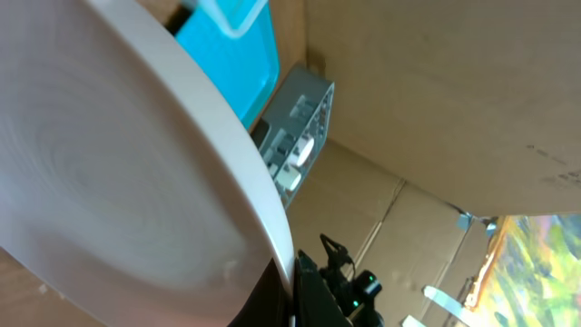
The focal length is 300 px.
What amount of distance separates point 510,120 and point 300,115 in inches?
16.51

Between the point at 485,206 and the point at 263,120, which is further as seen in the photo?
the point at 485,206

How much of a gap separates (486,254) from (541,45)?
102.4 cm

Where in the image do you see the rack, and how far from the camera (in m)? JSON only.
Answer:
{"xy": [295, 127], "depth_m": 0.676}

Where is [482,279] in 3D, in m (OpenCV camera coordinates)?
(0.740, 0.444, 1.136)

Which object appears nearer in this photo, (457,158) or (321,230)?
(457,158)

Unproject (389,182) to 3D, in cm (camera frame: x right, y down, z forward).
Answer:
(41.1, 7.1, 124.3)

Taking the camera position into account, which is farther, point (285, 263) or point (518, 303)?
point (518, 303)

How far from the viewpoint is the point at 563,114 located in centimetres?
48.7

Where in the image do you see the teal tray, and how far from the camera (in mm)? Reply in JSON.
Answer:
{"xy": [241, 54], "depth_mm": 438}

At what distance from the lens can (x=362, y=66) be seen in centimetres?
67.3

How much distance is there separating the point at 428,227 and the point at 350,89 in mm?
735

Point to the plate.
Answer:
(118, 173)

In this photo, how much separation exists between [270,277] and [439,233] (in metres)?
1.299

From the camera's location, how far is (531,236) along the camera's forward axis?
1.139 metres

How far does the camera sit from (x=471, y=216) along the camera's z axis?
1.187 m

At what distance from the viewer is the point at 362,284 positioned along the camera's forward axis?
31.54 inches

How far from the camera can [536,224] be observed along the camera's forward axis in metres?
1.143

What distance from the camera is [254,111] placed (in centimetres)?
58.0

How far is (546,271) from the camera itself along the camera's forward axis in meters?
1.118
